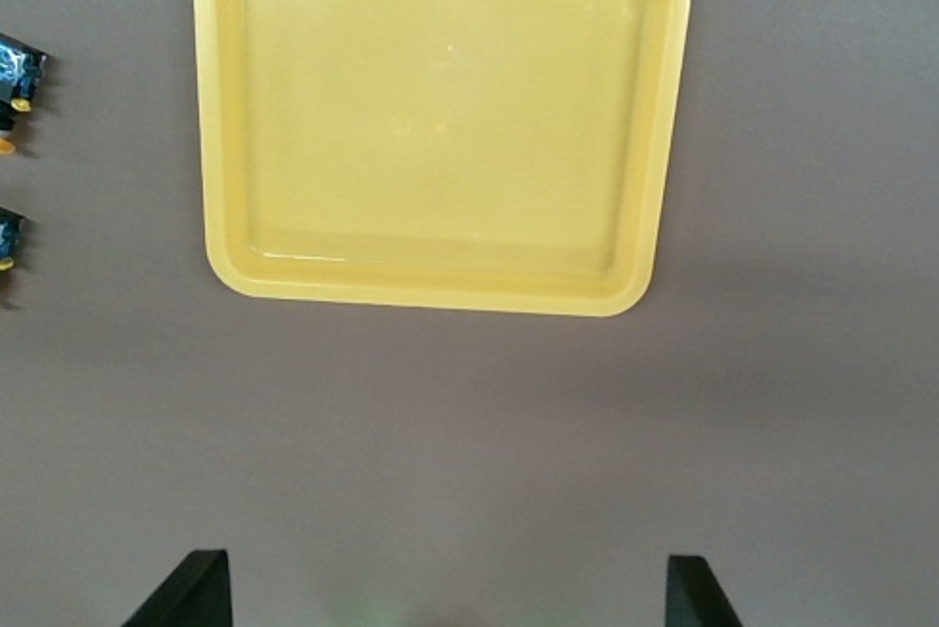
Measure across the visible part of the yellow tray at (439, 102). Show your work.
Real span ≈ 33.2 cm
Edges: (199, 98), (669, 136)
Span in pixels = √((669 − 199)² + (136 − 98)²) = 472 px
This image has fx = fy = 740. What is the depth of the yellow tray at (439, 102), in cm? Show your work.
Depth = focal length × real span / span in pixels = 740 × 33.2 / 472 = 52.1 cm
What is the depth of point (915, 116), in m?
0.565
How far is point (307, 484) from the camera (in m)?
0.640
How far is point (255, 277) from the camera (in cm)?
55.5
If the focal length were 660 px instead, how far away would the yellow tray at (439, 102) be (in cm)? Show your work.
Depth = focal length × real span / span in pixels = 660 × 33.2 / 472 = 46.4 cm
